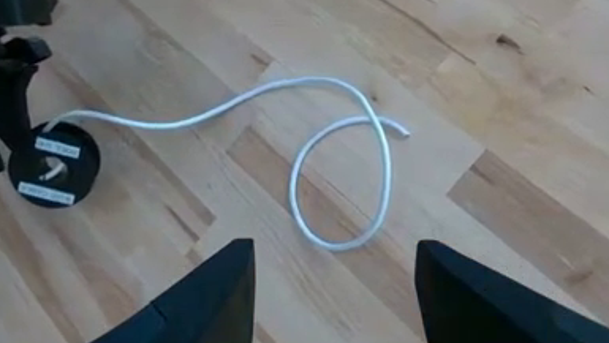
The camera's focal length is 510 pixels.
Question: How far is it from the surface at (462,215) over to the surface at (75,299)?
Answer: 33.0 cm.

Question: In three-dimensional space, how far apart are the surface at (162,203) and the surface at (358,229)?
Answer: 16.8 cm.

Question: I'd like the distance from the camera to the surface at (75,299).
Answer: 43.8 cm.

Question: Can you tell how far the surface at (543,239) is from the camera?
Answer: 34.6 cm.

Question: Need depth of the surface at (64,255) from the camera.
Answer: 45.0 cm.

